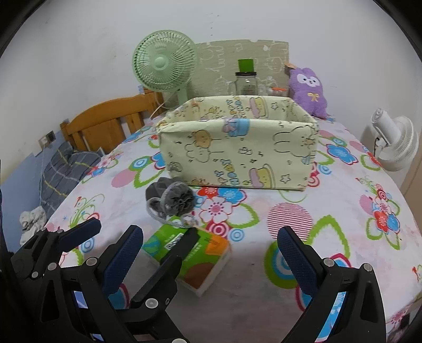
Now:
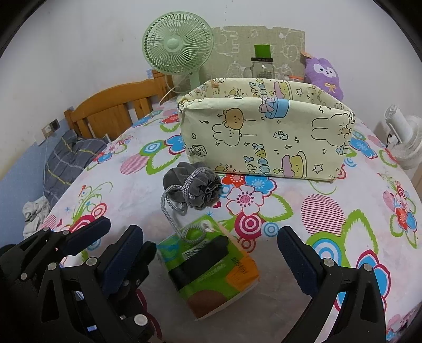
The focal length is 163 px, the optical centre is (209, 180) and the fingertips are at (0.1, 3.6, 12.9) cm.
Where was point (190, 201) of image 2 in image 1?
[167, 211]
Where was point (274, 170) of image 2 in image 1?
[243, 182]
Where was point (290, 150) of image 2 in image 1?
[256, 163]
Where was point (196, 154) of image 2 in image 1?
[174, 170]
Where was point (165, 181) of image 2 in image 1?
[147, 194]
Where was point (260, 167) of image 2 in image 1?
[230, 180]
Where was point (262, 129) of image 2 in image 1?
[228, 147]
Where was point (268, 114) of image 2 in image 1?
[231, 133]
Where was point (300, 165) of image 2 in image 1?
[267, 176]
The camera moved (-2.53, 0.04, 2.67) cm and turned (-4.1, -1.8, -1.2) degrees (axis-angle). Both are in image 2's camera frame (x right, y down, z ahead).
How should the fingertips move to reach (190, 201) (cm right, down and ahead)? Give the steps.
Same point in image 1: (167, 211)
Lens distortion: too large to triangulate
Estimated depth: about 15.9 cm
Right of the camera = (x - centre x) * depth / focal length = (190 - 209) * 15.9 / 163 = -1.9 cm
Down from the camera = (y - centre y) * depth / focal length = (201 - 180) * 15.9 / 163 = 2.0 cm
Offset = (right, down, depth) - fingertips = (-1.9, 2.0, 15.9) - (0.1, 3.6, 12.9) = (-2.0, -1.6, 3.0) cm
Between the fingers? no
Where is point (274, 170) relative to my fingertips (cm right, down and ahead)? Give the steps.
Same point in image 1: (243, 182)
Lens distortion: too large to triangulate
Estimated depth: about 18.1 cm
Right of the camera: about 7.6 cm
Down from the camera: about -1.2 cm
Offset = (right, down, depth) - fingertips = (7.6, -1.2, 18.1) - (0.1, 3.6, 12.9) = (7.5, -4.8, 5.2) cm
Between the fingers? no
